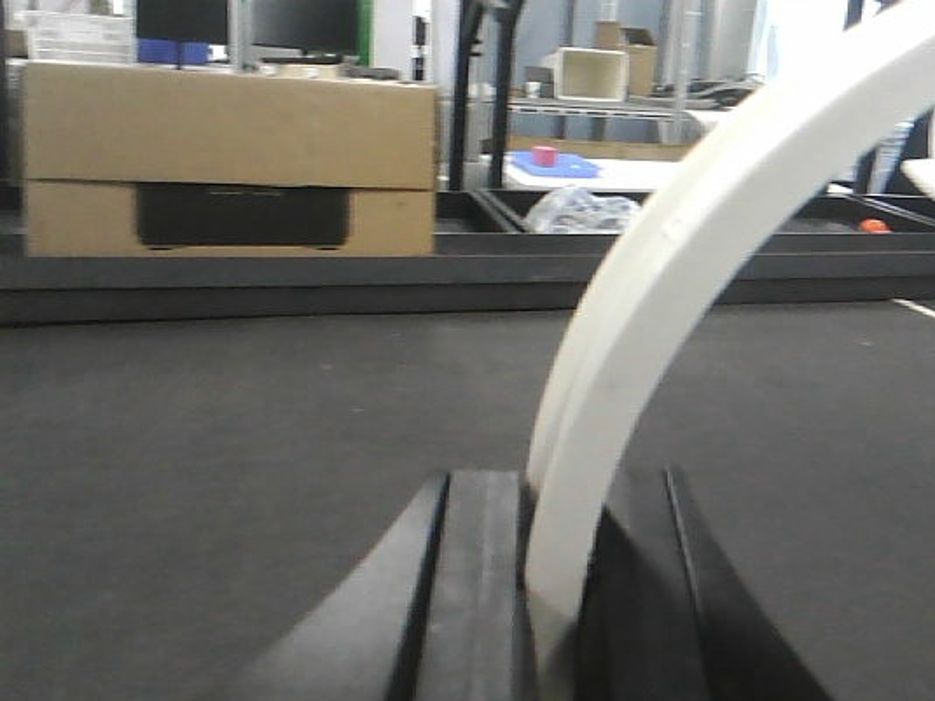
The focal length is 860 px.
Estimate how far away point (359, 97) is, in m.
1.040
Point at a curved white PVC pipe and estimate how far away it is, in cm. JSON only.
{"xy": [806, 124], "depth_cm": 9.0}
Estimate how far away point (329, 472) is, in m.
0.718
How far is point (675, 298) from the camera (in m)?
0.094
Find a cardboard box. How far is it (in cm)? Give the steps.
Location: (114, 135)
Edges: (229, 74), (229, 254)
Size in pixels = 254 - 74 = 180 px
Physical size ≈ 20.8 cm
Distance from the camera = focal length × physical size / size in pixels = 860 × 20.8 / 180 = 99.4 cm
